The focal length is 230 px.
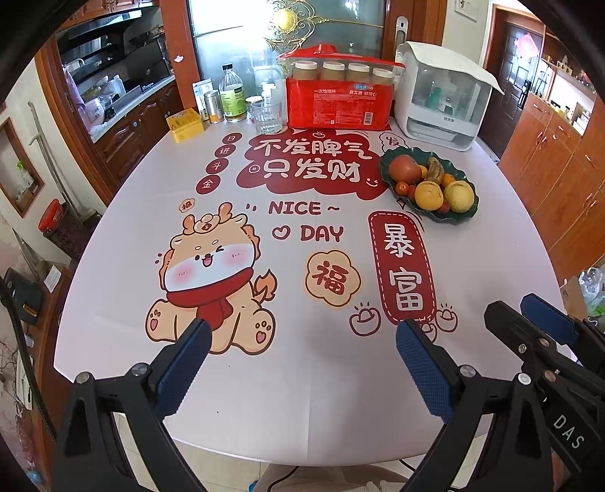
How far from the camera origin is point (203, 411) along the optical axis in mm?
233

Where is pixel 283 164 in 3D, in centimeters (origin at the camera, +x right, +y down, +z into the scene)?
(-3.9, -20.1, 48.2)

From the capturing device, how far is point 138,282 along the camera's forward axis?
1.092 feet

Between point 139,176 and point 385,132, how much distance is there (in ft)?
2.327

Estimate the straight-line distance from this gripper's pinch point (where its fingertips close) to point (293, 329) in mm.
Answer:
176

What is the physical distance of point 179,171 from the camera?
0.496m

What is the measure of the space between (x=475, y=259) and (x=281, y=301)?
0.358 metres

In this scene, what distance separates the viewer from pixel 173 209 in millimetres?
423

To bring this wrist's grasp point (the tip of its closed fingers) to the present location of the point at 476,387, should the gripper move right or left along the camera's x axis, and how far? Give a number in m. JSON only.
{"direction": "right", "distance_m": 0.062}

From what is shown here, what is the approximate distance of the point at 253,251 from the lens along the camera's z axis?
0.362 metres

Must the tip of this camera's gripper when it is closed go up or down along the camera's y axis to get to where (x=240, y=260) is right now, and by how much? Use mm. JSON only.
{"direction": "up", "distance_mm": 29}

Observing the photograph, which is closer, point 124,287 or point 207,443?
point 207,443

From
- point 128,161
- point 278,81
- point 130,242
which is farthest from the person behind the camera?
point 128,161

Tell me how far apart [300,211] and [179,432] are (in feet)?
1.316

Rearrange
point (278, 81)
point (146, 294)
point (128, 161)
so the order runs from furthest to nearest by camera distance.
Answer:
point (128, 161) → point (278, 81) → point (146, 294)

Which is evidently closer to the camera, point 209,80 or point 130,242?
point 130,242

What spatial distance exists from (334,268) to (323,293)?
0.043 metres

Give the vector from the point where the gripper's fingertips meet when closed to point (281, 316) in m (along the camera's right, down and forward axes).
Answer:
(-0.026, 0.046, 0.174)

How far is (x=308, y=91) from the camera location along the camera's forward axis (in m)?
0.469

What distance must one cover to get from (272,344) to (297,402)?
8.3cm

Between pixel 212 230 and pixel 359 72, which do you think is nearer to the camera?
pixel 212 230

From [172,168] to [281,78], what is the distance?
0.432 meters

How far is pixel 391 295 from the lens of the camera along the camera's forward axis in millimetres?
317

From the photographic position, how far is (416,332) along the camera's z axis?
0.306ft

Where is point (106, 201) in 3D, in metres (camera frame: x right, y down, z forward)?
(-1.180, -0.336, 1.013)

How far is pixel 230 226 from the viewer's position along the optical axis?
0.391 metres

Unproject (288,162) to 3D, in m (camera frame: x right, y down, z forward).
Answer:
(-0.027, -0.208, 0.487)
